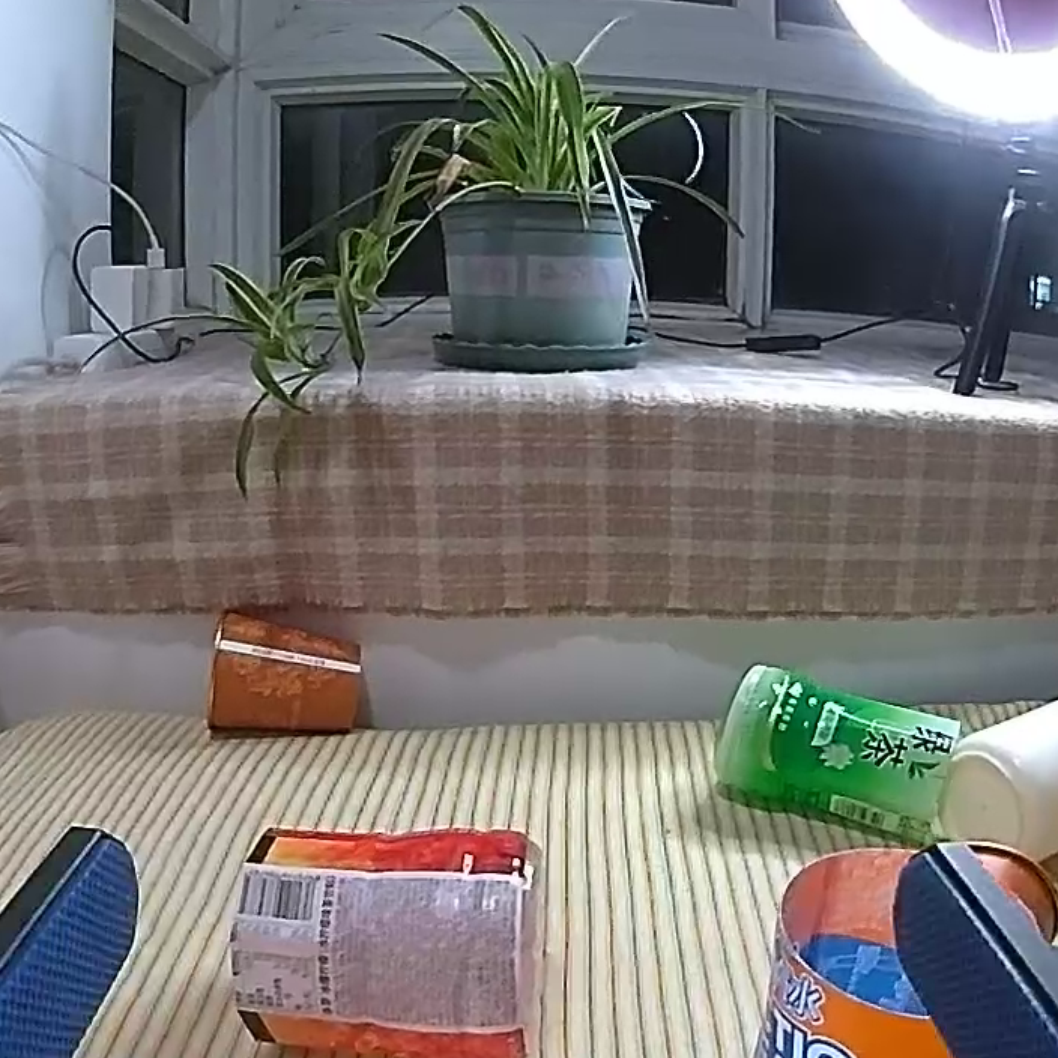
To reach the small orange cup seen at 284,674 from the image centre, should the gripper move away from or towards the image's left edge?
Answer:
towards
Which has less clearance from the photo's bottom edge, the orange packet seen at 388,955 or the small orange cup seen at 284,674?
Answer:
the orange packet
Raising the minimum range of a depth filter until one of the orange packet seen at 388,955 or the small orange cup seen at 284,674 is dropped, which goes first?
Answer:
the orange packet
